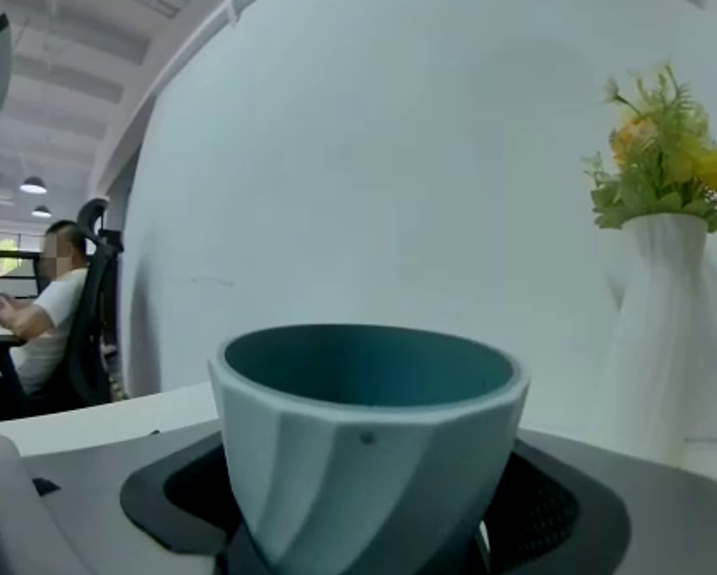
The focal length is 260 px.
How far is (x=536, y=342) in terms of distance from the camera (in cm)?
27.7

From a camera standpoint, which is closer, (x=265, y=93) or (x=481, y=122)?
(x=481, y=122)

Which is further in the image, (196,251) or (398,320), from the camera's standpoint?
(196,251)

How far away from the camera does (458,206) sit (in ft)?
1.089

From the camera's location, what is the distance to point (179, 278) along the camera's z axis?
2.548 feet

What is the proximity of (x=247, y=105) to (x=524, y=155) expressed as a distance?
2.326ft

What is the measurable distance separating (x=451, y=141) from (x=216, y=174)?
653 mm

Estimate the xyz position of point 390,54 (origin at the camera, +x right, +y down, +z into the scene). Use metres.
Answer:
(0.057, -0.440, 0.388)

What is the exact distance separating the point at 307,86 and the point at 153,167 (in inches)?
42.91

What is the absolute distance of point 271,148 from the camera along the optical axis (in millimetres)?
540

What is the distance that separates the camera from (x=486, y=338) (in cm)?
31.0

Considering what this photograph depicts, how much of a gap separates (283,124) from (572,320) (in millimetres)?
651

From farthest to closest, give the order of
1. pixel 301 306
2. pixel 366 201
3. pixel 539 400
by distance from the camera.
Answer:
pixel 301 306 → pixel 366 201 → pixel 539 400

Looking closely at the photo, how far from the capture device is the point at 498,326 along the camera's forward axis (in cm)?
30.3

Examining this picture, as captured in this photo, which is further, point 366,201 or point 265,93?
point 265,93

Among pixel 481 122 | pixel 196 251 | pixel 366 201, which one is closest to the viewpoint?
pixel 481 122

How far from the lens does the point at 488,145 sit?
0.309 m

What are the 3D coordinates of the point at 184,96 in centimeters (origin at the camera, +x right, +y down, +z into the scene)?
(-83.3, -90.5, 93.5)

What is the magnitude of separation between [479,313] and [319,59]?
63.2 centimetres

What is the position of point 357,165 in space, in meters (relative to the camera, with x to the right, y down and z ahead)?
(-0.002, -0.209, 0.418)

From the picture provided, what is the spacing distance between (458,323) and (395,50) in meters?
0.501

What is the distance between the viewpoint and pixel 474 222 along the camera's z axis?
321mm

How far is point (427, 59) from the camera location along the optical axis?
350 millimetres
